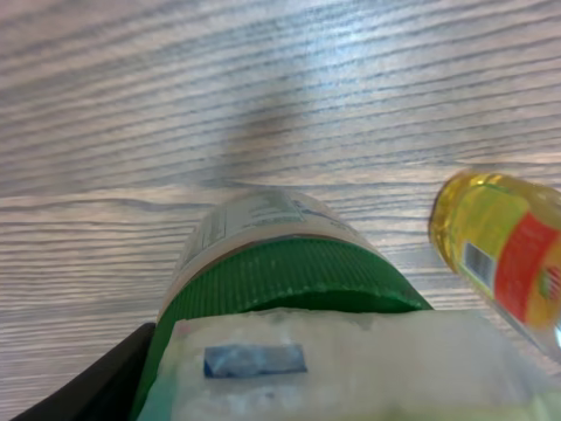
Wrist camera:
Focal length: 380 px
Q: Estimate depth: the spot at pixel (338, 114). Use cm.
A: Around 22.2 centimeters
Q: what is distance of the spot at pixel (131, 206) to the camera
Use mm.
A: Around 239 millimeters
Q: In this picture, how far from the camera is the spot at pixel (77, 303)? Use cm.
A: Around 25.6 centimeters
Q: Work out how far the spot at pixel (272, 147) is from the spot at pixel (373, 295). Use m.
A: Around 0.166 meters
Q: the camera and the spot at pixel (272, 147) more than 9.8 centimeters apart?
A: Yes
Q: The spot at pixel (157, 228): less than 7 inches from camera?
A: No
